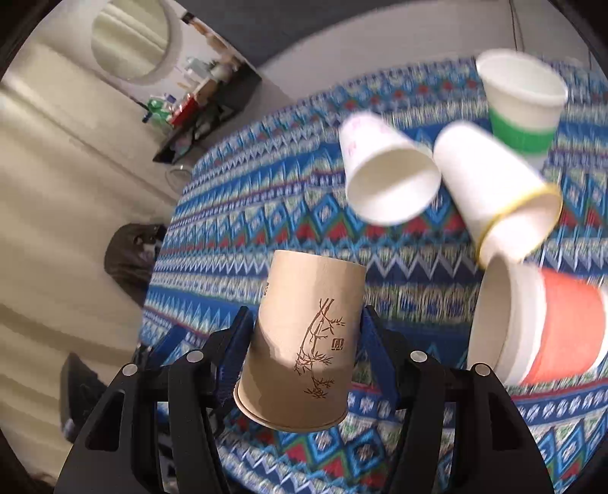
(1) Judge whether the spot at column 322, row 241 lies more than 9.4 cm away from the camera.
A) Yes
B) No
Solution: A)
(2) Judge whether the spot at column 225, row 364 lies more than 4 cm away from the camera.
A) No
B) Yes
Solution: B)
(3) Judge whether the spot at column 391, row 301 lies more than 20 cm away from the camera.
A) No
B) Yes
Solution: A)
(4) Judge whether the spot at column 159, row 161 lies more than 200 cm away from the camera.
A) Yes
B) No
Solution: B)
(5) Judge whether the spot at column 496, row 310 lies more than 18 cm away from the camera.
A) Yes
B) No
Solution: B)
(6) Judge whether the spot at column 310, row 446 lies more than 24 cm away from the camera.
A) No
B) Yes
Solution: A)
